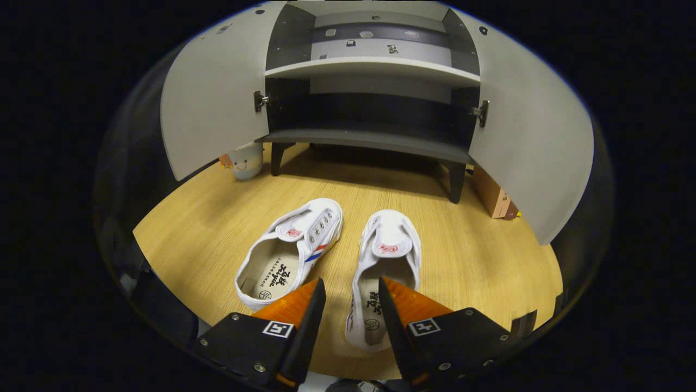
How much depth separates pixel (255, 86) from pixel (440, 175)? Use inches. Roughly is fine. 8in.
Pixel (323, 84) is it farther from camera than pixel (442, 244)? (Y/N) Y.
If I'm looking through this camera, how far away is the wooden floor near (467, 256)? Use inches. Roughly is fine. 10in.
